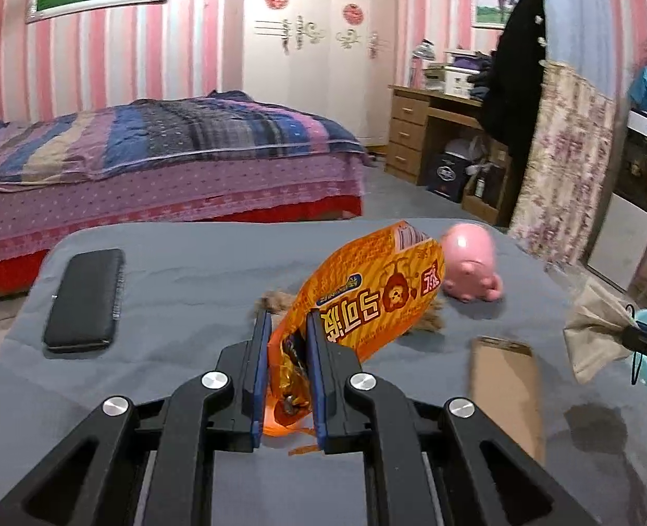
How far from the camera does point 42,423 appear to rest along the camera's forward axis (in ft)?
0.517

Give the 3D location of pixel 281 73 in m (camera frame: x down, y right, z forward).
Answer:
(-1.528, -0.312, 2.264)

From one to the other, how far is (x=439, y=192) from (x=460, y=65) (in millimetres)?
1043

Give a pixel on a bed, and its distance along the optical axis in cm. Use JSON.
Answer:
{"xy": [121, 170], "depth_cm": 85.1}

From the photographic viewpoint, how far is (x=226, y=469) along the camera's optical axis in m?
0.179

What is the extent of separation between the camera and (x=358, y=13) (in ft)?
7.519

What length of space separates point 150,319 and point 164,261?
0.098m

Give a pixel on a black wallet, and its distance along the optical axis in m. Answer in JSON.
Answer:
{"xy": [84, 300], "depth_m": 0.265}

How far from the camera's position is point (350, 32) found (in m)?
2.363

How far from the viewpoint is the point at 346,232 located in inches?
17.99

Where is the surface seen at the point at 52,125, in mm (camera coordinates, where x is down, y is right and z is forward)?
(-853, -1699, 1359)

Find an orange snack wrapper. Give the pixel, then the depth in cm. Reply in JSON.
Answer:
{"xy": [371, 295], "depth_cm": 15.3}

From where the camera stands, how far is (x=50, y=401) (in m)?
0.177

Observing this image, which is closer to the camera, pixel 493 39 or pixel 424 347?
pixel 424 347

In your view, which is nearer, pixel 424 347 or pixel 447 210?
pixel 424 347

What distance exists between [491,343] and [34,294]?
52.3cm

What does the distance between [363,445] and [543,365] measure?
31.6 centimetres

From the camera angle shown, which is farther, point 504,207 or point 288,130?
point 504,207

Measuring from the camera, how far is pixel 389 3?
2379 millimetres

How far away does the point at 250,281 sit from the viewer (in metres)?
0.345
